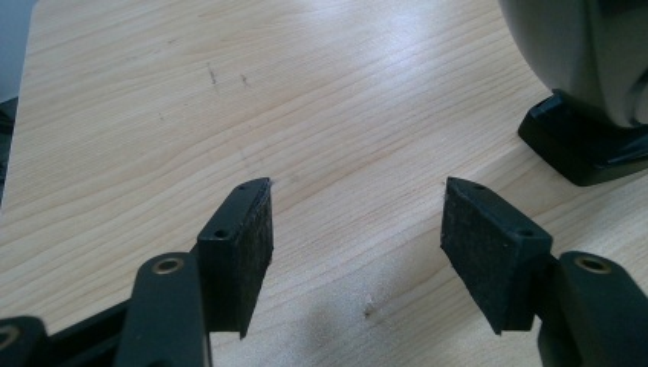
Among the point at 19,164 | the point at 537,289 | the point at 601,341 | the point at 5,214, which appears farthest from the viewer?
the point at 19,164

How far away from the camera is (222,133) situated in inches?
8.40

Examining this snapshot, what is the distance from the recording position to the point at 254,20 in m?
0.288

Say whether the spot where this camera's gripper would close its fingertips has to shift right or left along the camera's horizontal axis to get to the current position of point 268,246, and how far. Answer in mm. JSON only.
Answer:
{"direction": "left", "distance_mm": 27}

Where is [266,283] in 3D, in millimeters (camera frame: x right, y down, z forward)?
(-27, 46, 153)

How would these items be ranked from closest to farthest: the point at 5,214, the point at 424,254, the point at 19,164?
the point at 424,254, the point at 5,214, the point at 19,164

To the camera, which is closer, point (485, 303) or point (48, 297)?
point (485, 303)

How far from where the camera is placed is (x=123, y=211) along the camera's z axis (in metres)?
0.188

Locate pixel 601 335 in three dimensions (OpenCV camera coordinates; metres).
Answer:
(0.042, 0.023, 0.050)

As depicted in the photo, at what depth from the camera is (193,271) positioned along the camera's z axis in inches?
2.53

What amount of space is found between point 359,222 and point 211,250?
0.104 m

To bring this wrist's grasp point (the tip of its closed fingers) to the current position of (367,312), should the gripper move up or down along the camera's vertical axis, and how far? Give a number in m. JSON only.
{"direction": "down", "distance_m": 0.047}

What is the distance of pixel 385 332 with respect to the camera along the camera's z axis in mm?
135

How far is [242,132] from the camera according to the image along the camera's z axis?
21.1cm

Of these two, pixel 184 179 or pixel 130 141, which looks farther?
pixel 130 141

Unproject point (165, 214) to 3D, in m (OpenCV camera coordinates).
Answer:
(-0.088, 0.018, 0.183)

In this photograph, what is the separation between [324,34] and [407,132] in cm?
12.1

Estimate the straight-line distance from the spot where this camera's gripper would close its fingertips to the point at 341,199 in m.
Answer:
0.059

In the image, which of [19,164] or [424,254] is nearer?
[424,254]

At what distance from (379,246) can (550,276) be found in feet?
0.296

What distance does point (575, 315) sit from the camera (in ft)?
0.185

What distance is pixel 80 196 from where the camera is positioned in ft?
0.653

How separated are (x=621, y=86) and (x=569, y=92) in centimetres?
1.4

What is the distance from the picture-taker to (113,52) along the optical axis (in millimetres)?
289

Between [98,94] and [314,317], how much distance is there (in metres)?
0.243

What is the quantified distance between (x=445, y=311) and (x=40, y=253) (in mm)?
210

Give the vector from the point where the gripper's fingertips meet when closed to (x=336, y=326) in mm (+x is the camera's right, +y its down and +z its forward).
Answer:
(-4, 53, 25)
